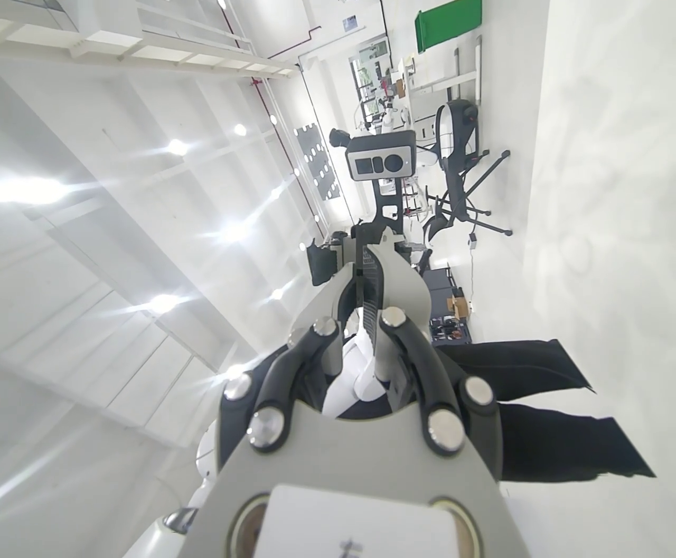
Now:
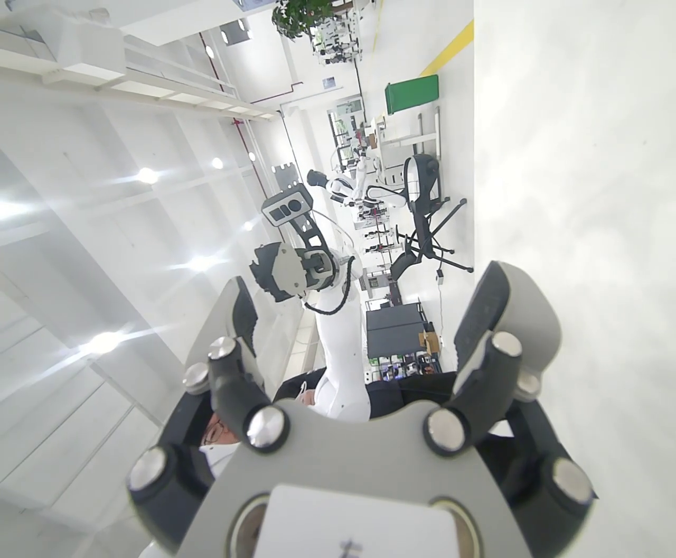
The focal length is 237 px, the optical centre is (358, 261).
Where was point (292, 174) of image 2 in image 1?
[315, 136]
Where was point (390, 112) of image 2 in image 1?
[420, 49]
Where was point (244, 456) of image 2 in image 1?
on the gripper
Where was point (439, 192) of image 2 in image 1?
[476, 145]
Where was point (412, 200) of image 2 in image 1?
[444, 156]
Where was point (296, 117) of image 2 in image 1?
[316, 69]
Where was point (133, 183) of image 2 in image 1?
[166, 154]
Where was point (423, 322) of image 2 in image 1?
[452, 287]
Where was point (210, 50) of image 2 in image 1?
[222, 0]
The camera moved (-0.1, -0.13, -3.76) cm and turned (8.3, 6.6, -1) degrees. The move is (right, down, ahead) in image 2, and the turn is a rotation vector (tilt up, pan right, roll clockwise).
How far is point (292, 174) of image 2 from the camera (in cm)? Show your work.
In image 1: (315, 136)
Lens distortion: small
Without the rotation = (315, 136) rotated by (-8.3, -6.6, 1) degrees = (292, 174)
Parallax in x = 292 - 292 = 0 px, too small to triangulate
Depth by eye ≈ 686.2 cm
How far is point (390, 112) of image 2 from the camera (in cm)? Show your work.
In image 1: (420, 49)
Lens distortion: small
Without the rotation = (420, 49) rotated by (-8.3, -6.6, 1) degrees = (390, 108)
Parallax in y = 108 - 112 = -4 px, too small to triangulate
Depth by eye ≈ 223.3 cm
